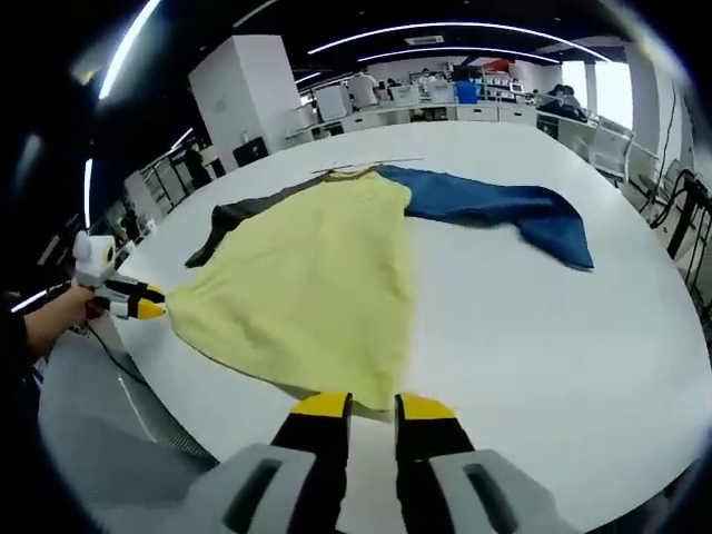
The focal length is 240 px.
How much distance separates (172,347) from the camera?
0.22 metres

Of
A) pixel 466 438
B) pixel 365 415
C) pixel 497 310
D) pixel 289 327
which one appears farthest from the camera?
pixel 289 327

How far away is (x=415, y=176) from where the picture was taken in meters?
0.36

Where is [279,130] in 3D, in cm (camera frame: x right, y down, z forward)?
(-109.0, -190.9, 228.9)

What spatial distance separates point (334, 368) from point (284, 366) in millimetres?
44

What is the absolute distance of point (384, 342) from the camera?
0.543 feet

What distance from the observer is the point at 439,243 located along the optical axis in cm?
23.2

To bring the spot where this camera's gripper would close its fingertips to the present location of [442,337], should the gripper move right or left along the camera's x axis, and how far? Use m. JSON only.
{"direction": "right", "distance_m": 0.042}

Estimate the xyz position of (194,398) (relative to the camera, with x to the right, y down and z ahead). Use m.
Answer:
(-0.168, 0.110, 0.161)

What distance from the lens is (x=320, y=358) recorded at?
0.553 ft

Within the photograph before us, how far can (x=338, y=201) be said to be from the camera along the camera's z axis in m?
0.35

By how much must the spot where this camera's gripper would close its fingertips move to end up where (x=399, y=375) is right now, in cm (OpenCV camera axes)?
(1.0, 0.4, 1.7)

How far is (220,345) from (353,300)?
146 millimetres

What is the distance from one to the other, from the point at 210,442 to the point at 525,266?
0.32 meters

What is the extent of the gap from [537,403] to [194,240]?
68.8 cm

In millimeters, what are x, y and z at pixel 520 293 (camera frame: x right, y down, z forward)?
(126, 7, 165)

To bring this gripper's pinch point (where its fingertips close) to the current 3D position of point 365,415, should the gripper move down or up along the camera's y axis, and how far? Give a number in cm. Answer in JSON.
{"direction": "down", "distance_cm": 2.7}

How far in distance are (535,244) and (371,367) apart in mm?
205

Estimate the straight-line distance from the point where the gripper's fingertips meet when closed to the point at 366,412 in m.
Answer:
0.03

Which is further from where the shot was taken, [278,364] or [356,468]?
[278,364]

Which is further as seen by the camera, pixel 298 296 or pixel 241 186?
pixel 241 186

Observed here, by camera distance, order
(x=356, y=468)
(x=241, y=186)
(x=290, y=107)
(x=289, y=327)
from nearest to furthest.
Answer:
1. (x=356, y=468)
2. (x=289, y=327)
3. (x=241, y=186)
4. (x=290, y=107)

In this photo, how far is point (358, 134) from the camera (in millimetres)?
852

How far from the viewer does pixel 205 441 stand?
0.13 m

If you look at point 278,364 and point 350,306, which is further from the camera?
point 350,306

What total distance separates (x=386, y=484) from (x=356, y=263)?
0.20m

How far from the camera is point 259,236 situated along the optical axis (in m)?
0.34
